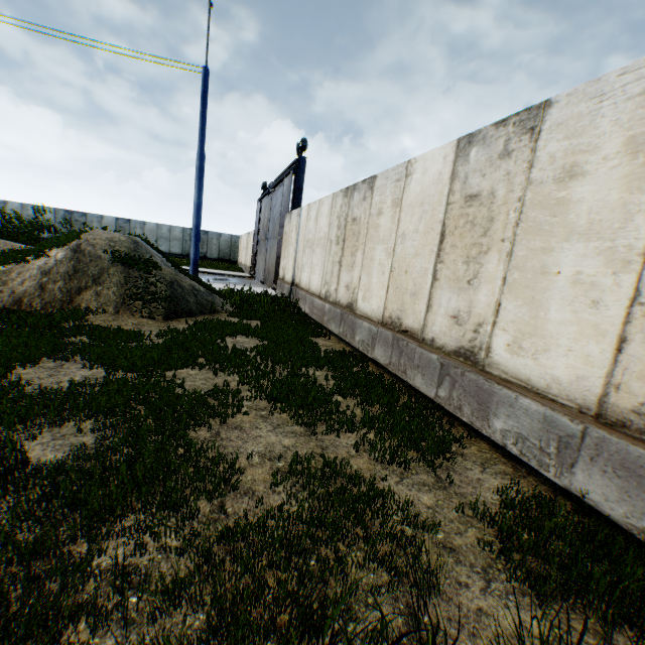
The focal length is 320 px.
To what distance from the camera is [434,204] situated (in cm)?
489

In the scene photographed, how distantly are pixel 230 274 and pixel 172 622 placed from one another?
23.3 metres

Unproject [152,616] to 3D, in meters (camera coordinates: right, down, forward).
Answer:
(-0.84, 1.46, 1.60)

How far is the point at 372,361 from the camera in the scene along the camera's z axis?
21.6ft

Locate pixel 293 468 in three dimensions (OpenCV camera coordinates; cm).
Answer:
(-25, 127, 281)

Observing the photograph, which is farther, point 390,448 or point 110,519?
point 390,448

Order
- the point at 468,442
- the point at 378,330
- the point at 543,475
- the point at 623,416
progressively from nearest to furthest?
the point at 623,416, the point at 543,475, the point at 468,442, the point at 378,330

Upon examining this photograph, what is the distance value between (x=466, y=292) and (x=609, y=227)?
1.62 metres

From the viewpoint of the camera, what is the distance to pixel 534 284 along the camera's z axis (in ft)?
10.9

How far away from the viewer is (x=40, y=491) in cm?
231

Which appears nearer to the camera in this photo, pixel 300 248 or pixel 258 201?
pixel 300 248

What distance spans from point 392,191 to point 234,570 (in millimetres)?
6003

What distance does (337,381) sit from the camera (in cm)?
505

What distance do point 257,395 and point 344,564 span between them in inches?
97.3

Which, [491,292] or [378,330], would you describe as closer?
[491,292]

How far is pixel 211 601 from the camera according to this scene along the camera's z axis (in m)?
1.72

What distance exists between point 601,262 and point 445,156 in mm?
2791

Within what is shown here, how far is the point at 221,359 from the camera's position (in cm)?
537

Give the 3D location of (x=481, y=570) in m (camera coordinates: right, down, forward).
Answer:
(1.06, 1.65, 2.15)

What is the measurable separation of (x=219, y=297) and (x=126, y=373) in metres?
5.69

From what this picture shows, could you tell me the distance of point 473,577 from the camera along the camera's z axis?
2088 millimetres

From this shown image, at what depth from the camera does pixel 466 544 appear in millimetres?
2346

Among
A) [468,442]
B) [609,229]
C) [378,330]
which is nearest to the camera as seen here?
[609,229]
